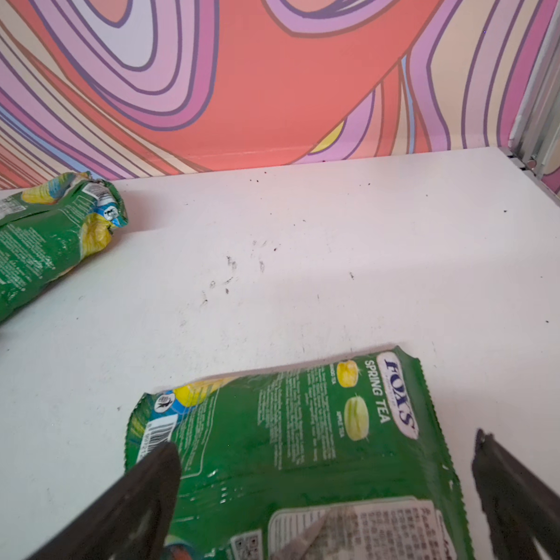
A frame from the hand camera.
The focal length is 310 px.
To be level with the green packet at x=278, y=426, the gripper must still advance 38 millimetres.
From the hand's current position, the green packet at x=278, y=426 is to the left.
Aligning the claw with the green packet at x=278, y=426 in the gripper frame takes 22 millimetres left and 32 millimetres down.
